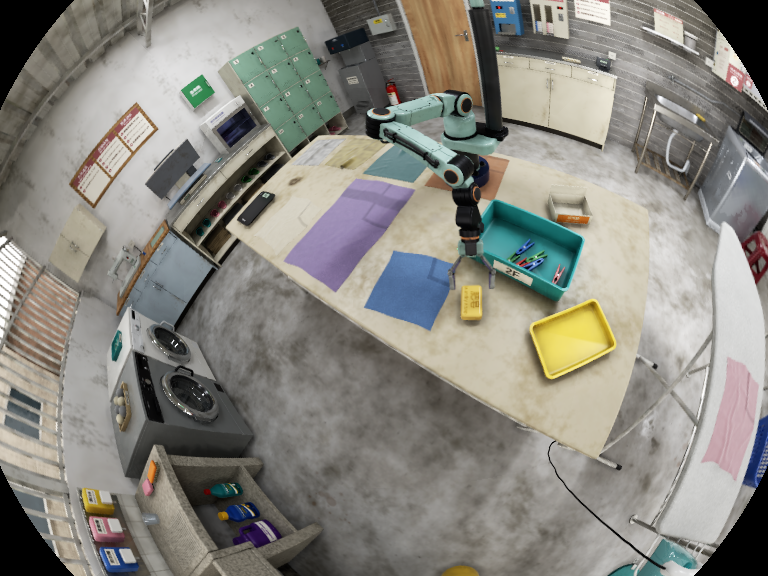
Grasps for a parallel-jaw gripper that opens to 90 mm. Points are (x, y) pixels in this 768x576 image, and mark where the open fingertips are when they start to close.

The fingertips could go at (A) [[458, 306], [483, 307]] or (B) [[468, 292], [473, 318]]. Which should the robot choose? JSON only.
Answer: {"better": "A", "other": "too_narrow"}

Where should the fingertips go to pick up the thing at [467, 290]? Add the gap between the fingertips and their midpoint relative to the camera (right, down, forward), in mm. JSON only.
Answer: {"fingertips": [[456, 305], [485, 304]], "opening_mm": 70, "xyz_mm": [213, 42, 599]}

